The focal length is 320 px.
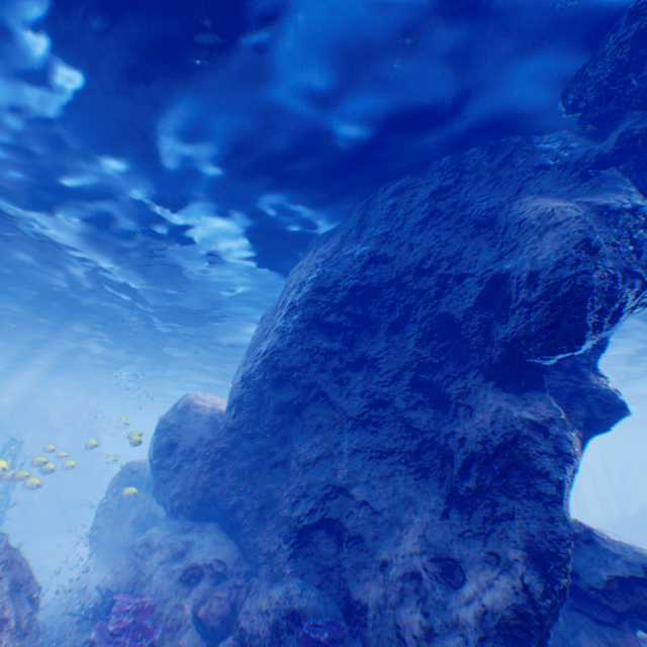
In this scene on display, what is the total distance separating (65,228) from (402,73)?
1013 centimetres

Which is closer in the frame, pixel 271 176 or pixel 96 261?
pixel 271 176

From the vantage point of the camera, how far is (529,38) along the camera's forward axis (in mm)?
5180

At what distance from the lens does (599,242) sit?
15.9ft

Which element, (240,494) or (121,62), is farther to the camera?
(240,494)

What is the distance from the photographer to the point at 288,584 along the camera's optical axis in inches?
254

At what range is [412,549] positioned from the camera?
554cm

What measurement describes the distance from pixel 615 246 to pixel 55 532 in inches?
1672

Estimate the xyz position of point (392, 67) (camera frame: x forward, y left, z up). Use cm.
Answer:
(559, -120, 443)

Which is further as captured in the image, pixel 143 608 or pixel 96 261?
pixel 96 261

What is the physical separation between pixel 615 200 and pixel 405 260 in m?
3.68

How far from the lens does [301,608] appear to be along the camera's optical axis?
6.10 metres

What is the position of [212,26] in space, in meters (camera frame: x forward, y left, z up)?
(5.11, 1.75, 4.69)

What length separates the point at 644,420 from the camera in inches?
1799

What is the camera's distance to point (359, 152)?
7.13 meters

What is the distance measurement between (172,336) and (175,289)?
5914mm

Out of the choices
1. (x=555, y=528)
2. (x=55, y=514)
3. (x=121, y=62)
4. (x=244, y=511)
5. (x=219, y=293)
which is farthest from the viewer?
(x=55, y=514)

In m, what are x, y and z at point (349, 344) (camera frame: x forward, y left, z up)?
(8.00, -0.64, -0.51)

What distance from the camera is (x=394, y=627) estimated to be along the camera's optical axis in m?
4.89

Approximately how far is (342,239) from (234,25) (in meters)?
4.66

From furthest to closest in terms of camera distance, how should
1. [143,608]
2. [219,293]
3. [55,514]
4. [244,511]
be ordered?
[55,514] → [219,293] → [244,511] → [143,608]

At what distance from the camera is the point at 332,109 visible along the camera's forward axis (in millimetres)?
6281

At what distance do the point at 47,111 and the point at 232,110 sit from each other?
3.70 metres
